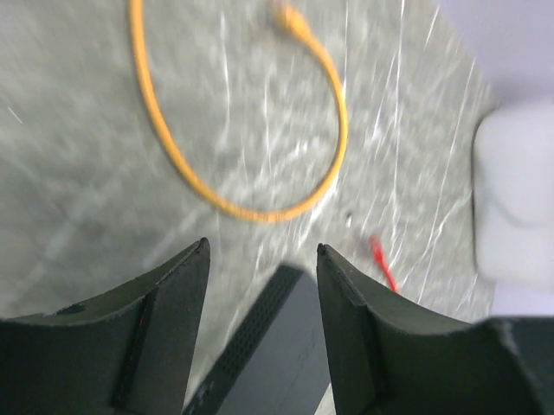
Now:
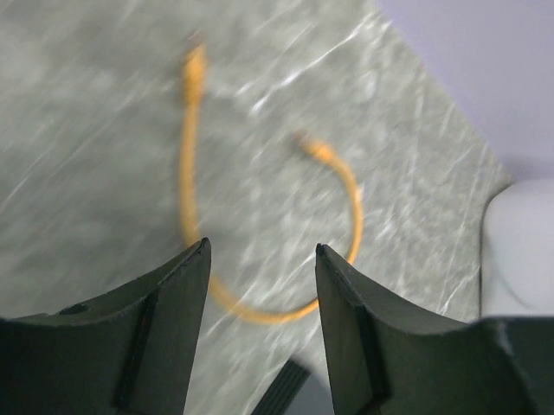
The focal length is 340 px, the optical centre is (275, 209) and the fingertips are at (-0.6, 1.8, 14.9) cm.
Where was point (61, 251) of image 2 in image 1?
out of view
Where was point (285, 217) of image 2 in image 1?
[261, 103]
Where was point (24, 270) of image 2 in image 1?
out of view
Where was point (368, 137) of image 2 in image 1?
[348, 26]
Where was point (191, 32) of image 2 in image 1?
out of view
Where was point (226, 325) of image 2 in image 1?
[205, 218]
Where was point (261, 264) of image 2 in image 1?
[240, 153]
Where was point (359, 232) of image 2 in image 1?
[345, 133]
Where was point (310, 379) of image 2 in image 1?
[302, 279]
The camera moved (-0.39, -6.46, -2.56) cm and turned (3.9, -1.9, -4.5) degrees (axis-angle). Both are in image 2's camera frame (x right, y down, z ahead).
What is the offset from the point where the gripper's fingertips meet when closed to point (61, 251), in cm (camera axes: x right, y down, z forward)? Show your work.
Same point in image 1: out of view, so can't triangulate
Depth by eye: about 16.6 cm
Right of the camera: about -10.6 cm
Down from the camera: about 2.1 cm
From the fingertips = (right, down, depth) - fingertips = (-10.6, 2.1, 16.6) - (-0.6, 1.8, 14.9) = (-10.0, 0.3, 1.7) cm
Is that point where the fingertips would close? no
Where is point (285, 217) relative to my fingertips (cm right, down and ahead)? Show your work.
Same point in image 1: (261, 103)
Lens distortion: small
With the camera's turn undone = (261, 103) rotated by (-3.9, 1.9, 4.5) degrees = (280, 128)
Parallax in y = 128 - 217 = -89 px
Pixels from centre = 128 - 209 = -81 px
Depth = (focal length * move down - pixels from centre * move ahead) / parallax = (340 * (-6.46) - (-81) * (-2.56)) / (-89) = (-2196.4 - 207.36) / (-89) = -2403.76 / (-89) = 27.0 cm
Right of the camera = (x - centre x) * depth / focal length = (285 - 275) * 27.0 / 340 = 0.8 cm
Down from the camera = (y - centre y) * depth / focal length = (217 - 209) * 27.0 / 340 = 0.6 cm
From the fingertips = (right, down, depth) - fingertips = (0.8, 0.6, 27.0) - (-0.6, 1.8, 14.9) = (1.4, -1.2, 12.1) cm
Is that point where the fingertips would close? no
